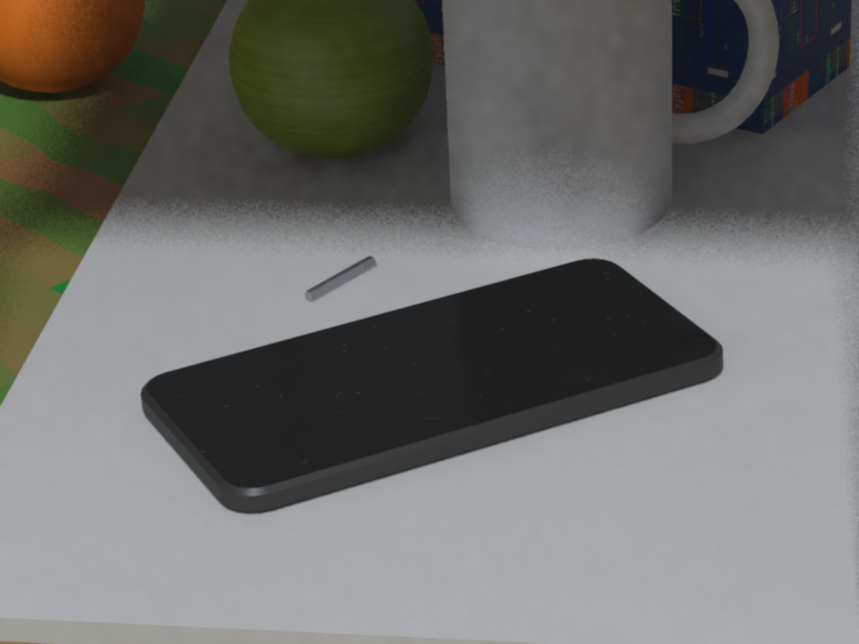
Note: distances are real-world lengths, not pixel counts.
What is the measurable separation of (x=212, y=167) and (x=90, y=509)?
0.224 meters

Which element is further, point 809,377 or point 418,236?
point 418,236

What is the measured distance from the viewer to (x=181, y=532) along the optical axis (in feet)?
2.480

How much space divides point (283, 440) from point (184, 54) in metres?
0.330

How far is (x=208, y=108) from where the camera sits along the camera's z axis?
39.79 inches

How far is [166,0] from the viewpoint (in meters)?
1.129

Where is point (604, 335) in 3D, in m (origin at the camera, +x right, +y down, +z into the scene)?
(0.052, 0.004, 0.827)

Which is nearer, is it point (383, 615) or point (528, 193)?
point (383, 615)

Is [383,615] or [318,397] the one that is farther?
[318,397]

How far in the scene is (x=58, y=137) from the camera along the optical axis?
101.2cm

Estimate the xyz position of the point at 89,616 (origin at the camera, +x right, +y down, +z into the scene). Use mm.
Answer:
(-88, 76, 721)

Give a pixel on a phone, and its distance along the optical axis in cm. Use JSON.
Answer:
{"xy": [425, 383], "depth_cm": 80.6}

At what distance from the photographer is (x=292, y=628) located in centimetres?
71.3

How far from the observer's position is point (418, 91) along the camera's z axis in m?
0.948

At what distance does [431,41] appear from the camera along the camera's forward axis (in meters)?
0.958

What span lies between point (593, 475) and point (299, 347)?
0.351 feet

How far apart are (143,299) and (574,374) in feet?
0.499

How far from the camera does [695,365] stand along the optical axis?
811mm
